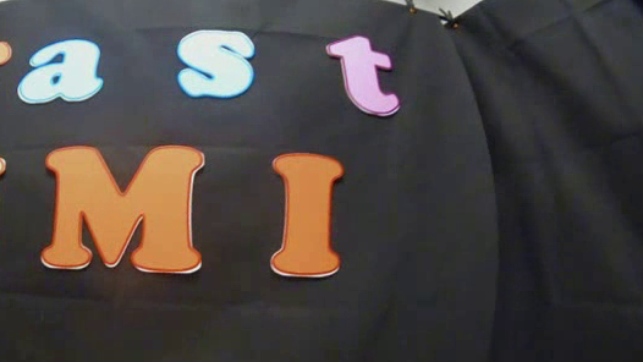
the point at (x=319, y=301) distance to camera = 32in
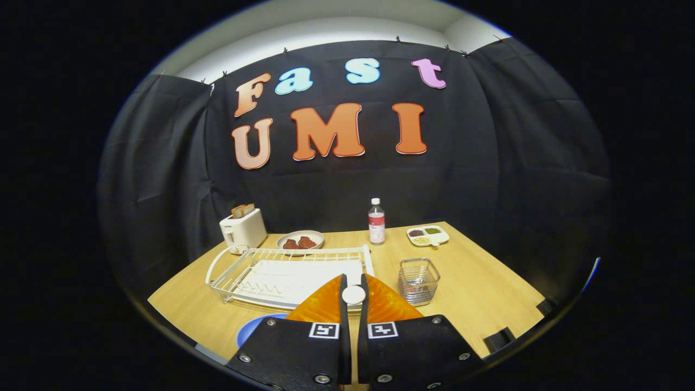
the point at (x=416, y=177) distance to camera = 32in
